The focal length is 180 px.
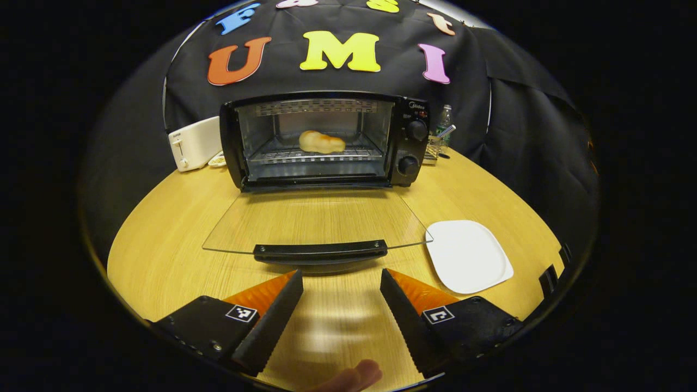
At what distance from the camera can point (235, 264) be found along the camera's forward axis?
0.166 m

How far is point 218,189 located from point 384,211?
335 mm

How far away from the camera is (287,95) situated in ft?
0.602

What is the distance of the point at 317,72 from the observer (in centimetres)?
48.4

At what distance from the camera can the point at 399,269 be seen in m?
0.178

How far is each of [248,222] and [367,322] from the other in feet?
0.707

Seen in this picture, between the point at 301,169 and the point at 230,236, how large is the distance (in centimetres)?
17.5

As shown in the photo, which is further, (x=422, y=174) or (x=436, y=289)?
(x=422, y=174)

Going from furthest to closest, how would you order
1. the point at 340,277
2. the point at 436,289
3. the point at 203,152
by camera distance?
1. the point at 203,152
2. the point at 340,277
3. the point at 436,289

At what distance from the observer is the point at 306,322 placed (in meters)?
0.122

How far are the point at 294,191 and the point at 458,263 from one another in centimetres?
28.7

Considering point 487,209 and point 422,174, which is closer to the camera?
point 487,209

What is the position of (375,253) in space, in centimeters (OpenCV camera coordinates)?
(3.0, 6.1, 16.6)

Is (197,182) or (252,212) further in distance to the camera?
(197,182)

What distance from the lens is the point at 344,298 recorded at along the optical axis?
0.481ft

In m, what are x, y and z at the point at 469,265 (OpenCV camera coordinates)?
(0.161, 0.097, 0.167)

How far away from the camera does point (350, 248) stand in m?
0.159

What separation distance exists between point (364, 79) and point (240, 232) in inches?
27.45

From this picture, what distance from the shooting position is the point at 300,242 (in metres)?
0.204

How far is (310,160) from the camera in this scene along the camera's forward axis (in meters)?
0.294

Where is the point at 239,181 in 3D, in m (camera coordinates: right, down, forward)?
(-0.180, -0.037, 0.255)

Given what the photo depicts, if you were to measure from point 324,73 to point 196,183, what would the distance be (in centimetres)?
60.8

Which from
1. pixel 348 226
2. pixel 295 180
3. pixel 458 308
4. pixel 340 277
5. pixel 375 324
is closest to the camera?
pixel 458 308
